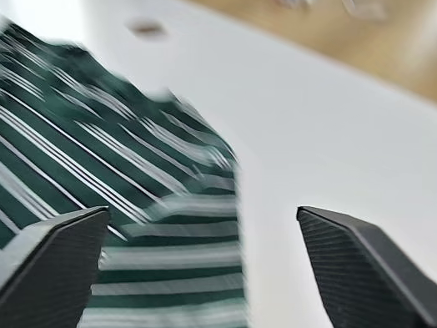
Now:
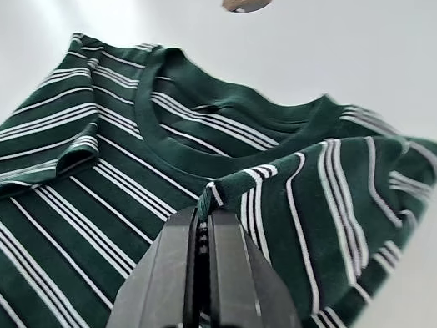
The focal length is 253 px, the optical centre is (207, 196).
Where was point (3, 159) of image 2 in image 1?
out of view
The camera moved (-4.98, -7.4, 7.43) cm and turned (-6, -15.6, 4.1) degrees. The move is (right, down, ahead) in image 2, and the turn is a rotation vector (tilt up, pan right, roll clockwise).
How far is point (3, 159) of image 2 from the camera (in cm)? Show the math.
In image 1: out of view, so can't triangulate
Depth: about 19.6 cm
